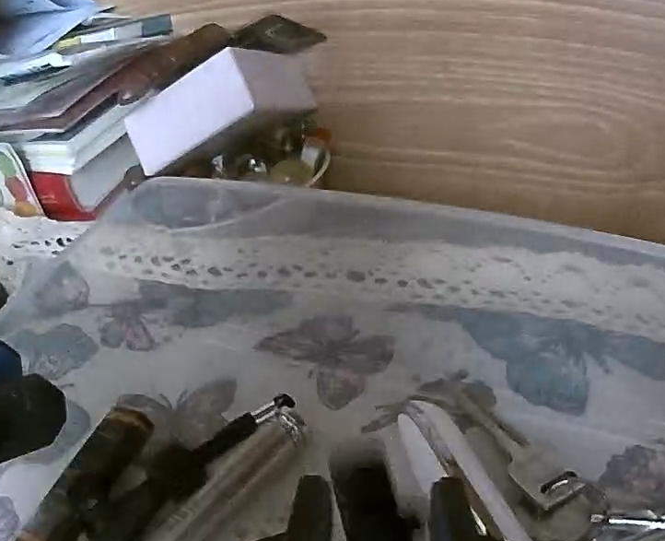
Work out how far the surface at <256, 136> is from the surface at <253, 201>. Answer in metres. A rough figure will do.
0.07 m.

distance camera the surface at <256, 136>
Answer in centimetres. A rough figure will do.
27 cm.

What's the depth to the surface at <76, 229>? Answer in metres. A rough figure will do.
0.27 m.

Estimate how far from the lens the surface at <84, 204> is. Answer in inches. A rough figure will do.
11 in.

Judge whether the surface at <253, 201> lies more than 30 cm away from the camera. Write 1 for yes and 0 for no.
0

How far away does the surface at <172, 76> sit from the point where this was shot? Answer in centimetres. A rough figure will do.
25 cm.

